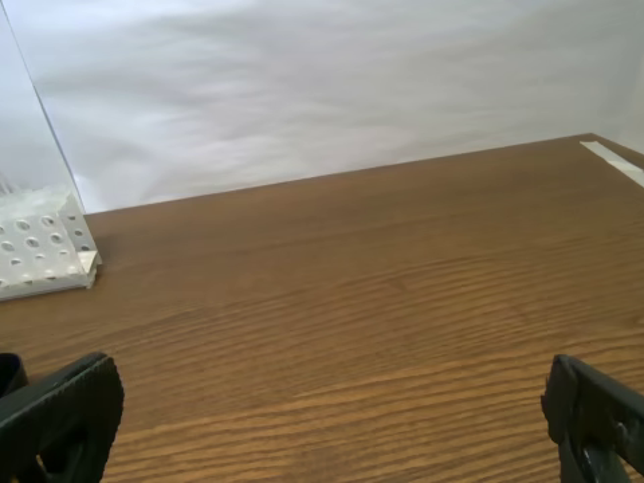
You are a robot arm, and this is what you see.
**Are my finger tips less than 20 centimetres off from the white perforated rack at (20, 254)? Yes or no?**
no

